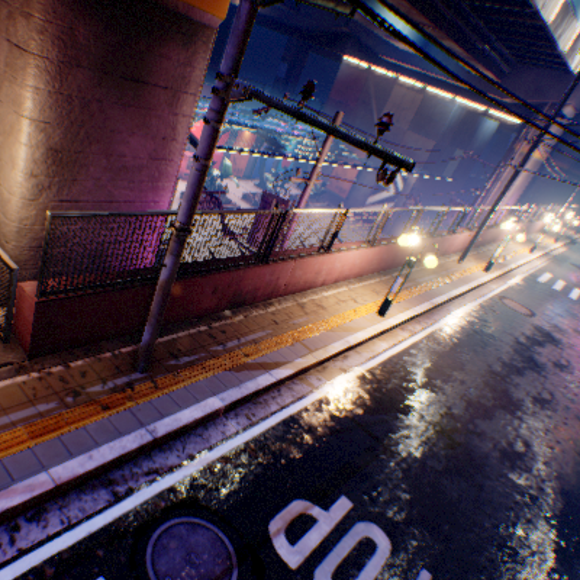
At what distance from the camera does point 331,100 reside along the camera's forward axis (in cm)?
4901

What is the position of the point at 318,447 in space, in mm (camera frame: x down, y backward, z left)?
(2506, -7297, -413)

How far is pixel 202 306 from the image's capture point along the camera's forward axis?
863cm

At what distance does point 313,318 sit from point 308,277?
1.23 metres

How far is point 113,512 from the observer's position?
4.89 m

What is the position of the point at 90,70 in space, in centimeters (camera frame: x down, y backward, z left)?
(-304, -637, 280)

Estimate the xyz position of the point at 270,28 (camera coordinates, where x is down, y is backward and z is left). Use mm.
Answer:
(-22390, -41654, 1993)

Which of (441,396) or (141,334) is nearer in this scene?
(141,334)

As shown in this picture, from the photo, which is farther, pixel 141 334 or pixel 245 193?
pixel 245 193

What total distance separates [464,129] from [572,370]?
3814 cm

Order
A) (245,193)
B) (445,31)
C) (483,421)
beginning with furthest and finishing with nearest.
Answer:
(245,193) > (445,31) > (483,421)

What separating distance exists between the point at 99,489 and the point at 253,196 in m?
35.5

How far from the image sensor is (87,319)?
6.47 meters

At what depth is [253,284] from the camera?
9.66 meters

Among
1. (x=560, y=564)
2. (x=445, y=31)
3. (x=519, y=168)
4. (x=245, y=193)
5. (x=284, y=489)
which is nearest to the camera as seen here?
(x=284, y=489)

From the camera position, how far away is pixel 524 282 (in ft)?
77.2

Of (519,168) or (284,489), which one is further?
(519,168)

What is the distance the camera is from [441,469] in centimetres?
812

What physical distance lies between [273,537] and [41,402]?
3376 millimetres

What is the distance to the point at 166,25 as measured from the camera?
22.8ft

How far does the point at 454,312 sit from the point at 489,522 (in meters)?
9.00

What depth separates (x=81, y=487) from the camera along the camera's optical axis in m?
4.96

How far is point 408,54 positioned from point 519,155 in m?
10.3
